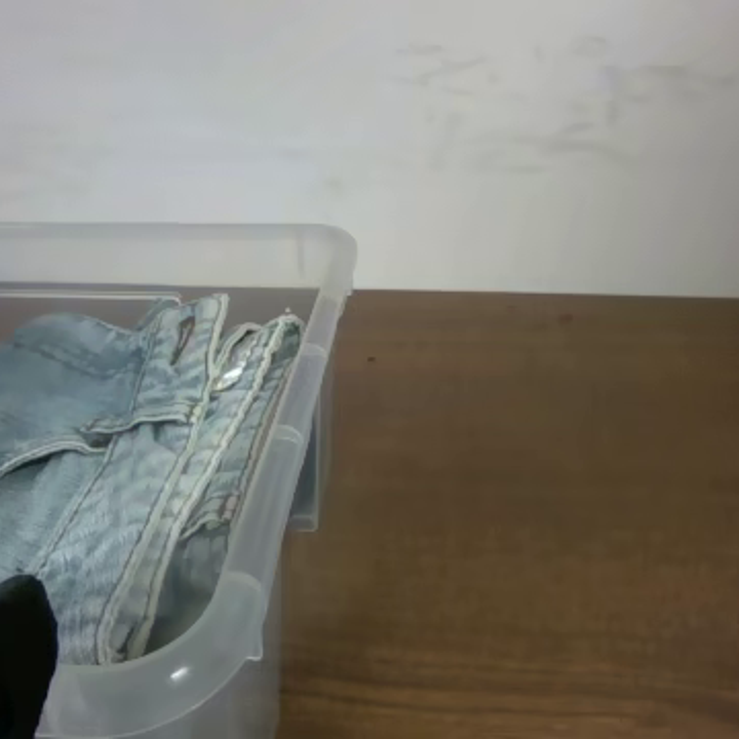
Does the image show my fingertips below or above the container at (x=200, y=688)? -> above
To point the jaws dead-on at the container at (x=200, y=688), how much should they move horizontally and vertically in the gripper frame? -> left 32 mm and down 37 mm
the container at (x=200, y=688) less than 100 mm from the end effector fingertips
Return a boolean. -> true
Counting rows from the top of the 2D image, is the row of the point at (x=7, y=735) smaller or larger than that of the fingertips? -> larger
